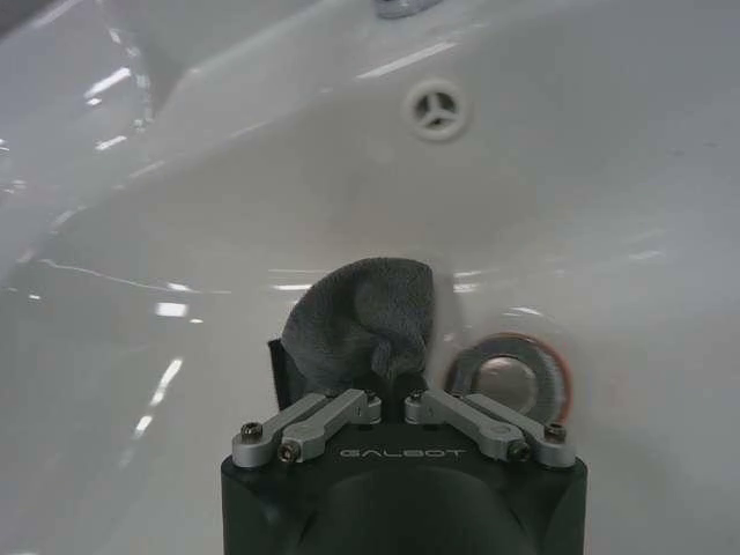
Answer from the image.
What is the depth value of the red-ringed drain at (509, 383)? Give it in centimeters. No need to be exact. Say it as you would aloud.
twenty-one centimetres
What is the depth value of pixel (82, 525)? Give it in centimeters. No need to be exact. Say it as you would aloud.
twenty-eight centimetres
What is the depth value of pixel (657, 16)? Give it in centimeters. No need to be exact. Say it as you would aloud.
seventeen centimetres
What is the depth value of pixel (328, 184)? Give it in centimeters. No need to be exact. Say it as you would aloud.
twenty-four centimetres
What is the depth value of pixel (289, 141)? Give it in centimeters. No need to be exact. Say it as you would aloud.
twenty-four centimetres
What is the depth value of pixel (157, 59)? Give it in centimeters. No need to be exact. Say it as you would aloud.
thirty-one centimetres
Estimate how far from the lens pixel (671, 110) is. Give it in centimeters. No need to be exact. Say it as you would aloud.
eighteen centimetres
